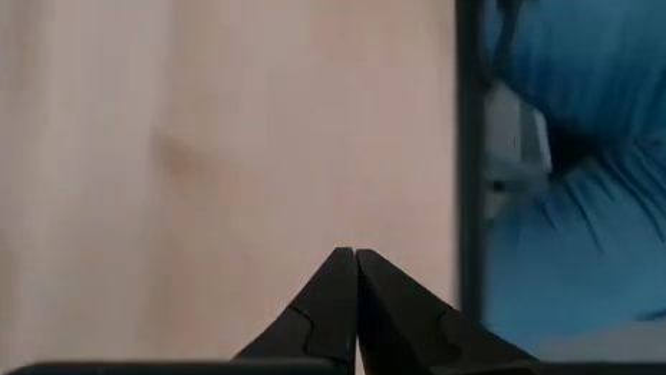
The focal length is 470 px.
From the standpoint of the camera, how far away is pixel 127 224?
0.18m

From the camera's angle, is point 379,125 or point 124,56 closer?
point 124,56

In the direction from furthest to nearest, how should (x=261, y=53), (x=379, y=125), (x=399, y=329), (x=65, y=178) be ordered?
(x=379, y=125)
(x=261, y=53)
(x=65, y=178)
(x=399, y=329)

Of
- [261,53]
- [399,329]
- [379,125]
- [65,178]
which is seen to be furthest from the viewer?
[379,125]

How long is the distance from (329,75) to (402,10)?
59 mm

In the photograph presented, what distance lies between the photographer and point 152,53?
19.2cm

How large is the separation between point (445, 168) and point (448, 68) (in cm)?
5.6

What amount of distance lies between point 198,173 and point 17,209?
0.07m

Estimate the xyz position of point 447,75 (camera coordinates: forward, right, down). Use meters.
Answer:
(0.255, 0.062, -0.061)

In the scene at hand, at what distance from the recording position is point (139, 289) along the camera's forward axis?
7.06 inches

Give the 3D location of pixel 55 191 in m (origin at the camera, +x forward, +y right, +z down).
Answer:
(0.171, -0.105, 0.002)

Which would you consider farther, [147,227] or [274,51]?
[274,51]

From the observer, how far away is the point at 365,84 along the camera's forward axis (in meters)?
0.23

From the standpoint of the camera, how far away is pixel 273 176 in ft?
0.68

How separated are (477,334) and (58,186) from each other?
0.16 m

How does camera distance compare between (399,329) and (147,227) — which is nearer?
(399,329)

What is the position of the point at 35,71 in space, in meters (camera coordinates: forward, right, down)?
(0.172, -0.114, -0.045)

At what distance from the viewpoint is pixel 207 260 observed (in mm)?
192

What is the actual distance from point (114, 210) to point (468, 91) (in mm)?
188

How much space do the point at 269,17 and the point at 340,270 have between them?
0.522 ft

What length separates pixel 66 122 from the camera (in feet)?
0.57

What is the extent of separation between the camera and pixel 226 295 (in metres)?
0.19

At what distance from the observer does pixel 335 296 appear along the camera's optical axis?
0.259 ft
